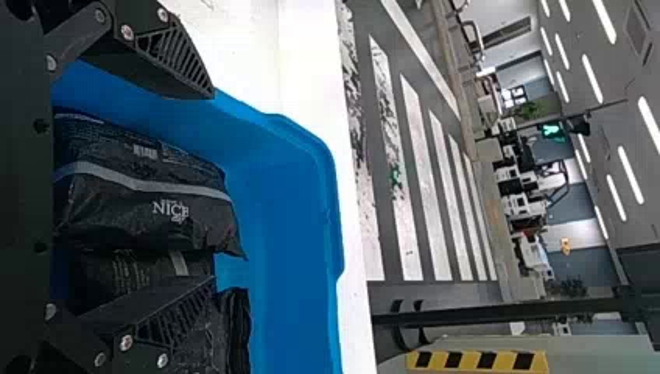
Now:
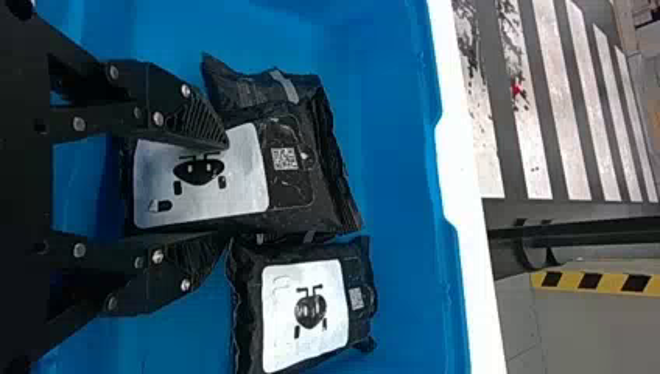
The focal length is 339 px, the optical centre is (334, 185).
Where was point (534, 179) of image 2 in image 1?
[409, 262]
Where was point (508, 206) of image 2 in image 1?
[387, 287]
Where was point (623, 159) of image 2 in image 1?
[473, 244]
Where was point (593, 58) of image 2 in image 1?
[449, 160]
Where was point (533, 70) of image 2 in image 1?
[407, 166]
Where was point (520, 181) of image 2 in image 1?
[397, 265]
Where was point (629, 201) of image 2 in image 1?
[478, 280]
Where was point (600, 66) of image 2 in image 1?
[454, 166]
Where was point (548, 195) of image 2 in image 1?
[420, 277]
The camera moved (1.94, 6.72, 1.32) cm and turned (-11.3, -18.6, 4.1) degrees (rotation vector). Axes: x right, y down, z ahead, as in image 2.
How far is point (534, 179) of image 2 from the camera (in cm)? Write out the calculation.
In image 1: (409, 262)
Lens distortion: small
With the camera's turn undone = (409, 262) rotated by (11.3, 18.6, -4.1) degrees = (538, 189)
Disparity in y = 189 - 179 = 10 px
Pixels from centre = 189 - 185 = 4 px
Depth = (focal length * move down - pixels from centre * move ahead) / disparity = (339 * 6.72 - 4 * 1.32) / 10 = (2278.08 - 5.28) / 10 = 2272.8 / 10 = 227.3 cm
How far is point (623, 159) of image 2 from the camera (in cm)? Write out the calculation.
In image 1: (473, 244)
Lens distortion: small
With the camera's turn undone = (473, 244) rotated by (11.3, 18.6, -4.1) degrees = (627, 165)
Disparity in y = 165 - 159 = 6 px, too small to triangulate
Depth by eye: about 388.3 cm
